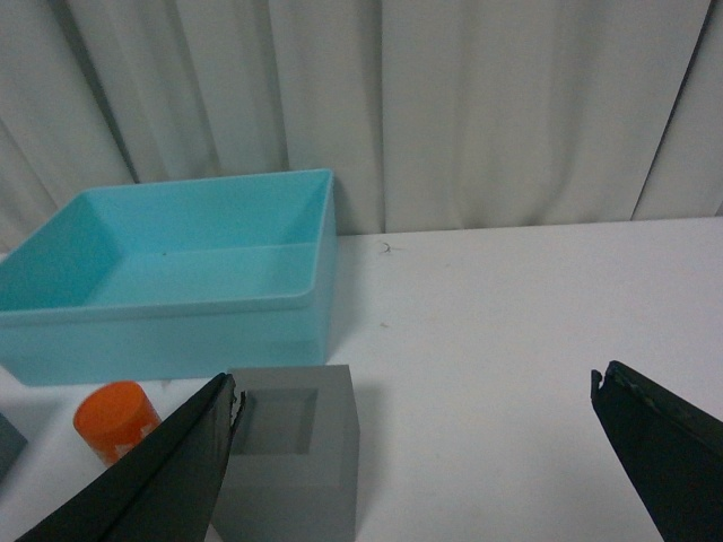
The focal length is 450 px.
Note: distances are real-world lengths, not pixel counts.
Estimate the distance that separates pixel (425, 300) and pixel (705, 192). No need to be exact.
0.38 metres
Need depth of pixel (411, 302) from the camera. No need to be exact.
0.49 metres
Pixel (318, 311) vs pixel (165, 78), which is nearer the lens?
pixel (318, 311)
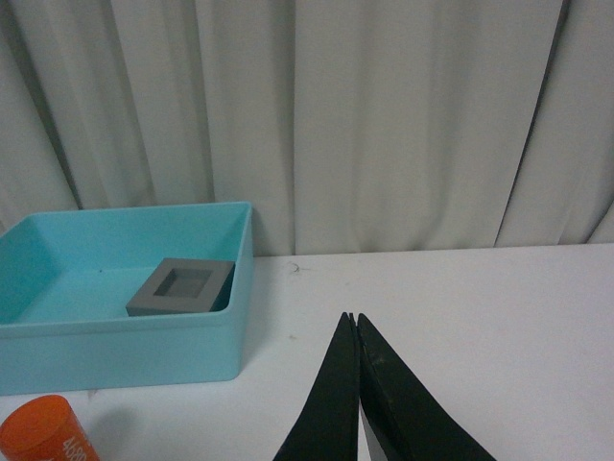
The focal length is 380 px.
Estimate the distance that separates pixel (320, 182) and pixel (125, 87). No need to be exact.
0.28 metres
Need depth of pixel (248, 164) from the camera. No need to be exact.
0.52 metres
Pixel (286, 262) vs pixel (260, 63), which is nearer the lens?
pixel (260, 63)
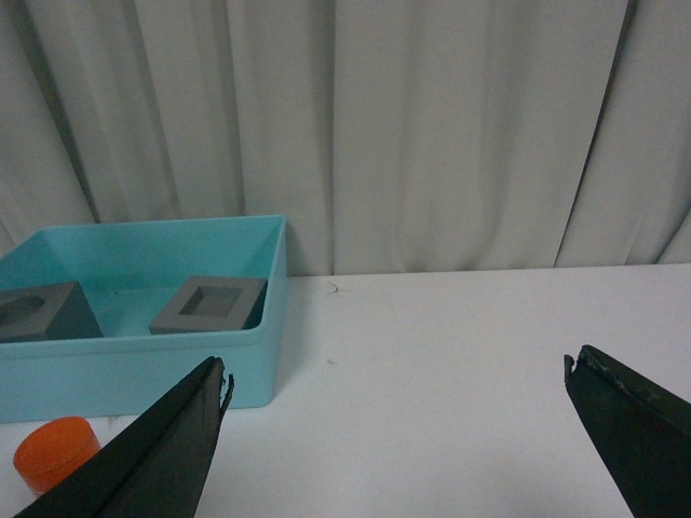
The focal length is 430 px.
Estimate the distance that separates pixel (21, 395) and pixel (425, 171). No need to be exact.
0.48 metres
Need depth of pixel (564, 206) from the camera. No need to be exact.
0.56 metres
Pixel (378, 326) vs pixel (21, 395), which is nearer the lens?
pixel (21, 395)
